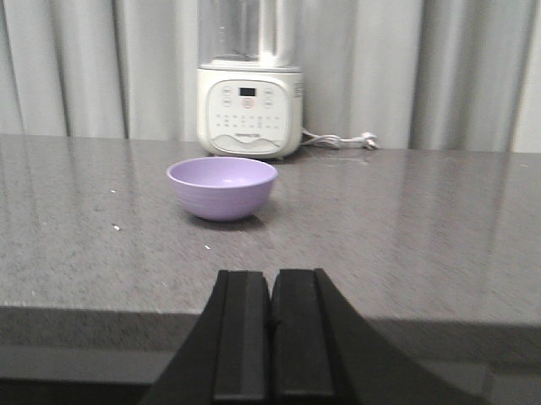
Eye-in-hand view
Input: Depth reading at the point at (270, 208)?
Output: 56.5 cm
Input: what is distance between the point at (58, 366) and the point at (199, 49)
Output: 63.1 cm
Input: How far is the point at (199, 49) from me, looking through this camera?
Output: 82.8 cm
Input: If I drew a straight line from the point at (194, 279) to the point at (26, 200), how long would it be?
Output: 32.5 cm
